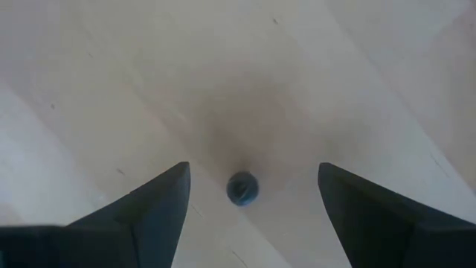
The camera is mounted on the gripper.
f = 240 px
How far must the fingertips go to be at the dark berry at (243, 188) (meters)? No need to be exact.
0.01m
